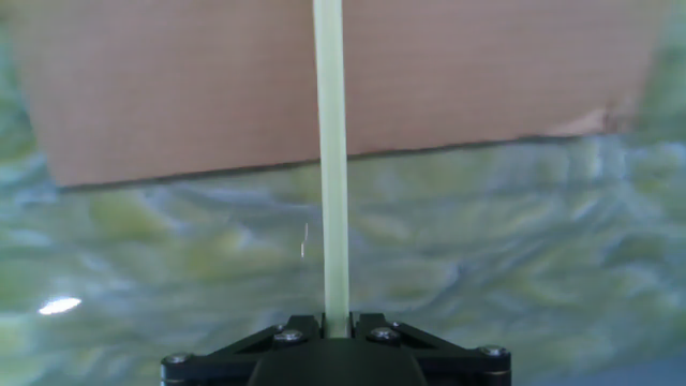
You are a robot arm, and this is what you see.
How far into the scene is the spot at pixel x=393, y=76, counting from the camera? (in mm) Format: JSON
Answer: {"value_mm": 261}
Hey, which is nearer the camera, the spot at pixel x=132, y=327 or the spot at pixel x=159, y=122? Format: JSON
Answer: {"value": "spot at pixel x=159, y=122"}
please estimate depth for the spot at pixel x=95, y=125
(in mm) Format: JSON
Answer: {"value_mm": 235}
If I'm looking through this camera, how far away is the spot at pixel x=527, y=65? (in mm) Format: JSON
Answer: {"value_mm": 278}
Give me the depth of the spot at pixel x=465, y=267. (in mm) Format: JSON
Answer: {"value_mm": 362}
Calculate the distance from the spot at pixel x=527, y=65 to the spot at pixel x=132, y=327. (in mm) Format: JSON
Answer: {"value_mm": 292}
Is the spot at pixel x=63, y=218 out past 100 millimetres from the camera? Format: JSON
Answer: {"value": true}
